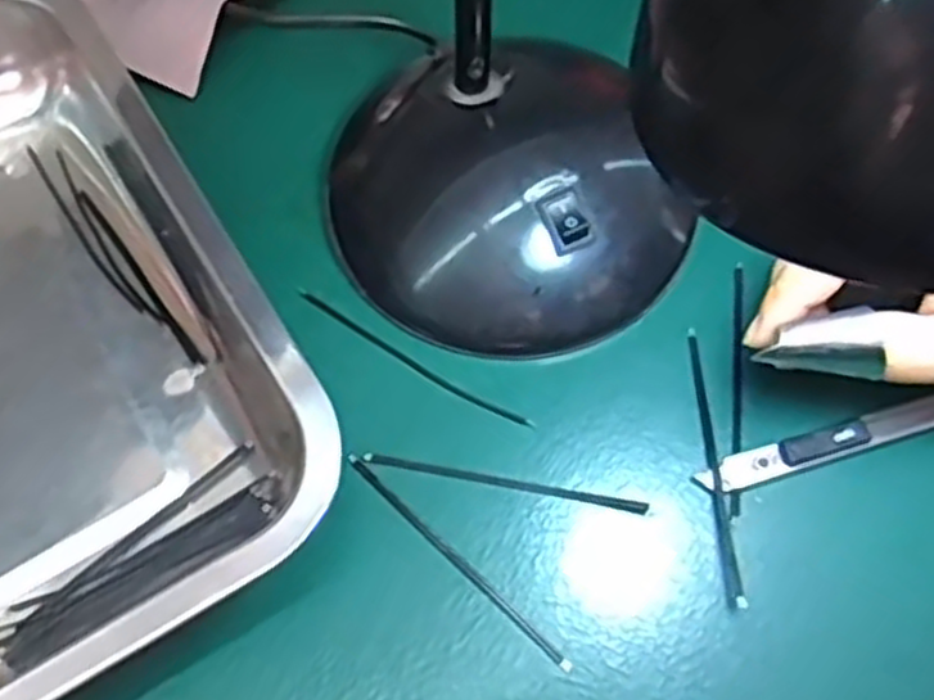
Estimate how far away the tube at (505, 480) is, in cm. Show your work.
Opposite edges: (360, 457), (648, 509)
Actual size ~ 9.9 cm
Size in the image = sqrt((648 - 360)**2 + (509 - 457)**2) = 293 px
Focal length ~ 1000 px
Distance = focal length * actual size / size in the image = 1000 * 9.9 / 293 = 33.8 cm
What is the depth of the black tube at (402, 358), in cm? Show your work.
Opposite edges: (299, 295), (525, 427)
Actual size ~ 9.4 cm
Size in the image = sqrt((525 - 299)**2 + (427 - 295)**2) = 262 px
Distance = focal length * actual size / size in the image = 1000 * 9.4 / 262 = 35.9 cm
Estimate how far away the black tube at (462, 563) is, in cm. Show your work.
Opposite edges: (350, 455), (567, 670)
Actual size ~ 10.0 cm
Size in the image = sqrt((567 - 350)**2 + (670 - 455)**2) = 305 px
Distance = focal length * actual size / size in the image = 1000 * 10.0 / 305 = 32.8 cm
